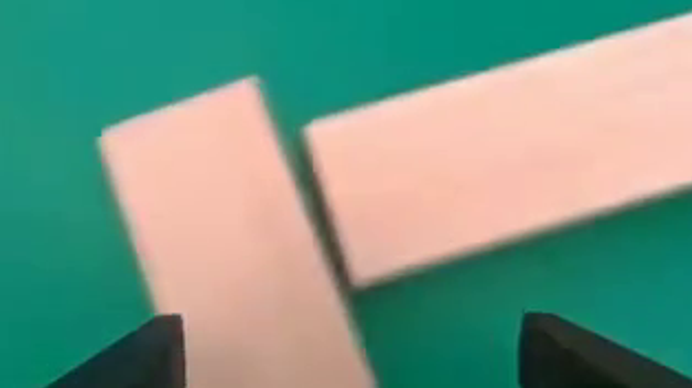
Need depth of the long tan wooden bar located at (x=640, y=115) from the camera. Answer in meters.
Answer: Approximately 0.117m.
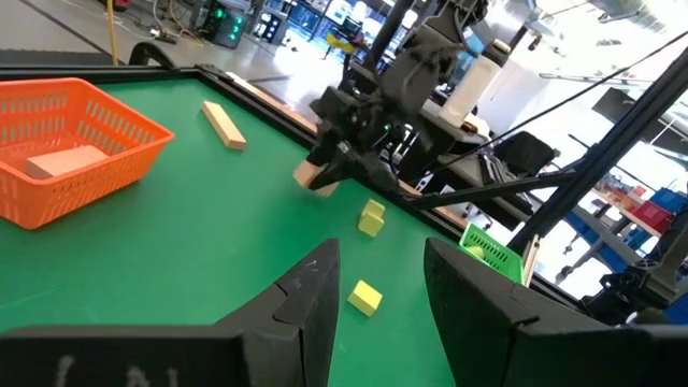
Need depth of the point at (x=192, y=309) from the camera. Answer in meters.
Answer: Approximately 0.274m.
